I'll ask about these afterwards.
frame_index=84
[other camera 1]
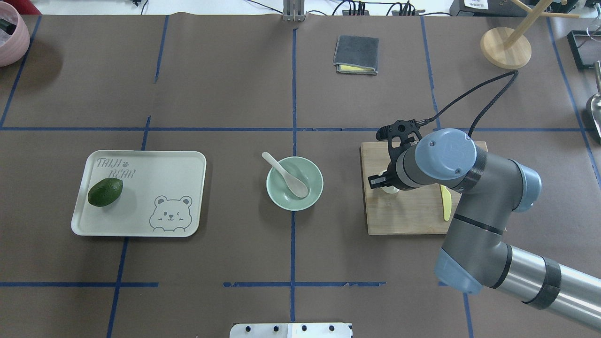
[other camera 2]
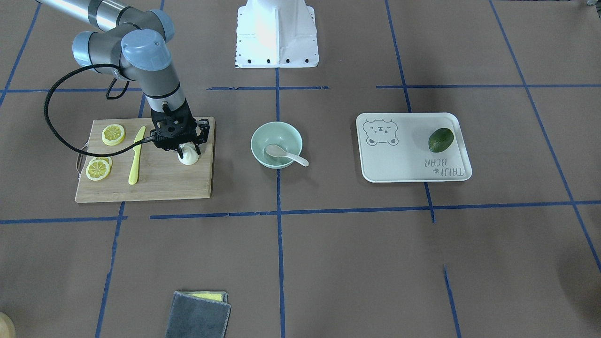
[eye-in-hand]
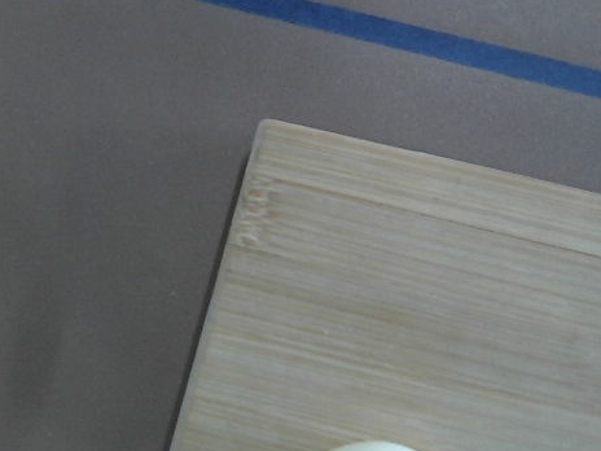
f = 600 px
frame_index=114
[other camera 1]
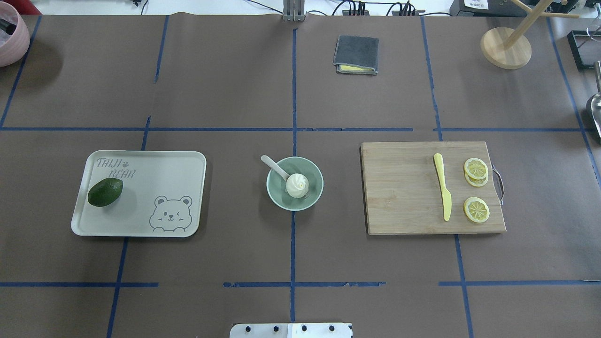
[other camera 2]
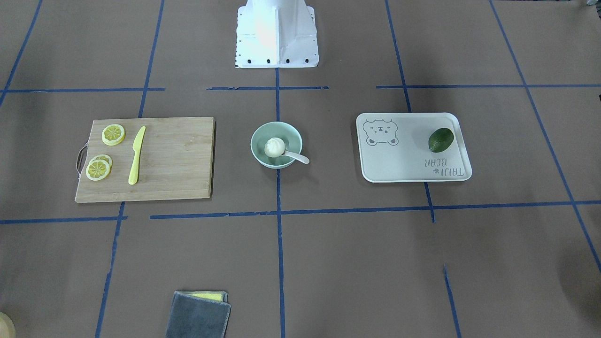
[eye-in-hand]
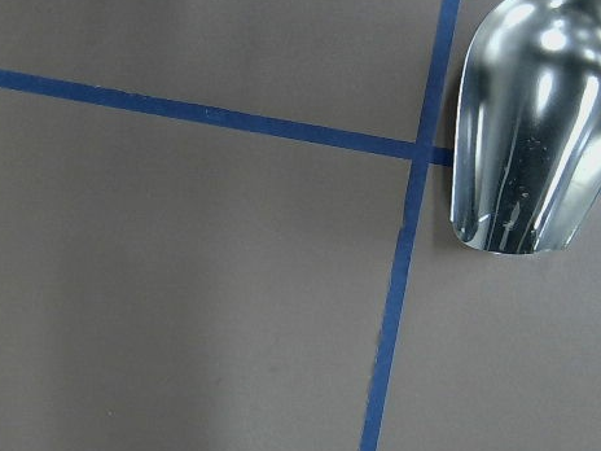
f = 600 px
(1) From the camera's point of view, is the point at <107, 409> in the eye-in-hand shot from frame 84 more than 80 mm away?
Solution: Yes
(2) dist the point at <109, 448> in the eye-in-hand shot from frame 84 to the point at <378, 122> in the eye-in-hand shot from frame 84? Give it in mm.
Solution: About 137 mm
